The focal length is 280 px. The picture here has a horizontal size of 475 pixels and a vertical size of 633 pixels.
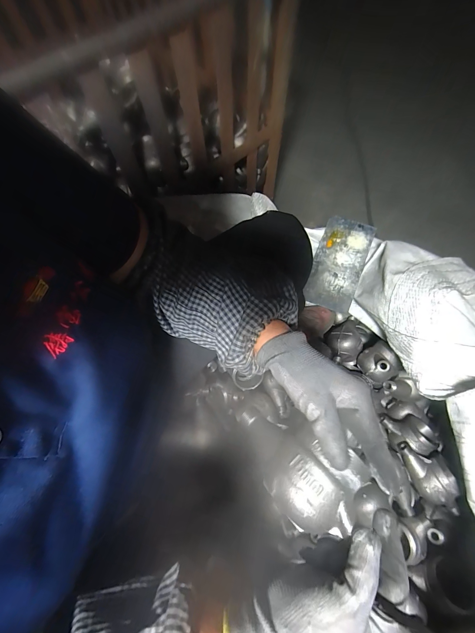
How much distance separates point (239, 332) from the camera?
260 mm

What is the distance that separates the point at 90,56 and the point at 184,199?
260 millimetres

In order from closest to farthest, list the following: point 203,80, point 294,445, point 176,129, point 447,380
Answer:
point 294,445, point 447,380, point 176,129, point 203,80

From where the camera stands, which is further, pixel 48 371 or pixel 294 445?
pixel 294 445

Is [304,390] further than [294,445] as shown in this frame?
No

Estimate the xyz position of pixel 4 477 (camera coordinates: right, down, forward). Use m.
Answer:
(-0.141, 0.097, 0.168)

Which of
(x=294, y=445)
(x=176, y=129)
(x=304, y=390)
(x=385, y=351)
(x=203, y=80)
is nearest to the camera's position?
(x=304, y=390)

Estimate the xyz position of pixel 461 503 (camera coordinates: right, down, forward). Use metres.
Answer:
(0.457, 0.382, 0.567)

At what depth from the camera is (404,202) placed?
1.202 m

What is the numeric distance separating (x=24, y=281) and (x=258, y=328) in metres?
0.181

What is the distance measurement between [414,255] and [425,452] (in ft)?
1.390

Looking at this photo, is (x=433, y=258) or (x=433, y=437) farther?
(x=433, y=437)

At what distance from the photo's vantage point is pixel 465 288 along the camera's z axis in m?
0.528

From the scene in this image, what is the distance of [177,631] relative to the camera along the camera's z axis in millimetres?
200

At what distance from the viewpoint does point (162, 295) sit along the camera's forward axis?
0.981ft

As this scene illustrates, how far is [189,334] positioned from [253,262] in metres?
0.111

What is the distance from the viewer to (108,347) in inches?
8.77

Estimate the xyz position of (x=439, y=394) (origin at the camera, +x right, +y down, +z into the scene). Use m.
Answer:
(0.353, 0.137, 0.486)

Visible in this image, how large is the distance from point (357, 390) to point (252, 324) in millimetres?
108

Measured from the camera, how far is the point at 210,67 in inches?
30.00

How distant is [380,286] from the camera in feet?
1.913

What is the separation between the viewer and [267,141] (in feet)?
2.681

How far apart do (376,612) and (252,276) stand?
0.951 ft
